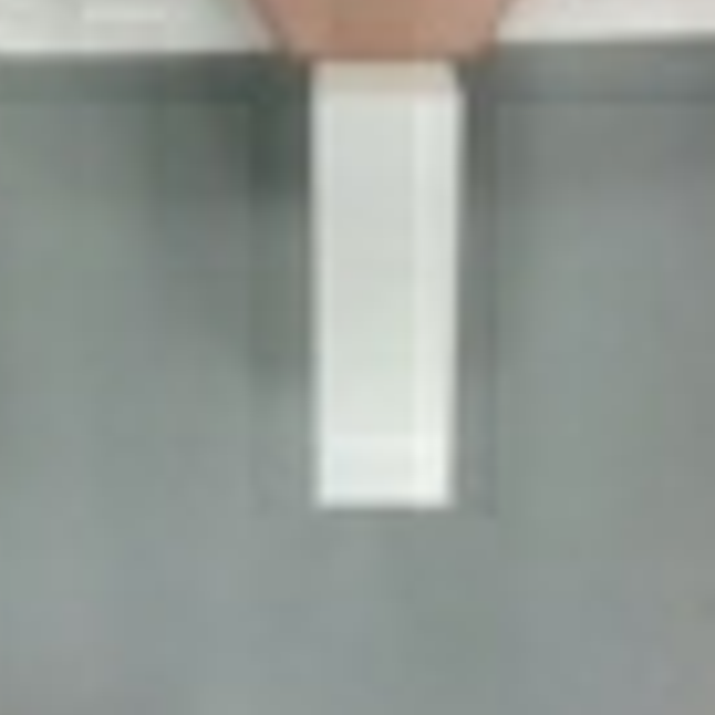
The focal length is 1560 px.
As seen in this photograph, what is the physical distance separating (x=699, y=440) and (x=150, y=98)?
121 mm

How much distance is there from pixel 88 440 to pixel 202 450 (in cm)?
2.2

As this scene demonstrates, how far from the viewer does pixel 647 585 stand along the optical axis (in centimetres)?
31.1

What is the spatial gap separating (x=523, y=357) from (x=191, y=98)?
7.8 centimetres

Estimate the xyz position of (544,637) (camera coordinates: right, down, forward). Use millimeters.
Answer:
(38, 57, 315)

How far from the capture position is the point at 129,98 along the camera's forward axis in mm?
282

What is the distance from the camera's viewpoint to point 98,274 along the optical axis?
29.2cm

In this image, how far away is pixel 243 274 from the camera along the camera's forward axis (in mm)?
292

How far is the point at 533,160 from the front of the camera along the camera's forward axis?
286 mm

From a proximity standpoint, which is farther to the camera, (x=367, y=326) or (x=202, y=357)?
(x=202, y=357)

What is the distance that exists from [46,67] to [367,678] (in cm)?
13.5

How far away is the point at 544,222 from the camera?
0.289m

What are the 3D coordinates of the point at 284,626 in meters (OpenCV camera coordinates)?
(-0.015, 0.055, 0.314)

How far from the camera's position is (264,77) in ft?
0.922

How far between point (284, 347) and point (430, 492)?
0.265ft

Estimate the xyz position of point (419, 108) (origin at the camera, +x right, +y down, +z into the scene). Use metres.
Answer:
(0.008, -0.032, 0.204)

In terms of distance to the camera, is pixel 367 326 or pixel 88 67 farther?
pixel 88 67

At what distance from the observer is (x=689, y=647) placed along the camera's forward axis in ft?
1.034

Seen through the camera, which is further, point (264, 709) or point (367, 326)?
point (264, 709)

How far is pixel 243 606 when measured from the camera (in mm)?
313
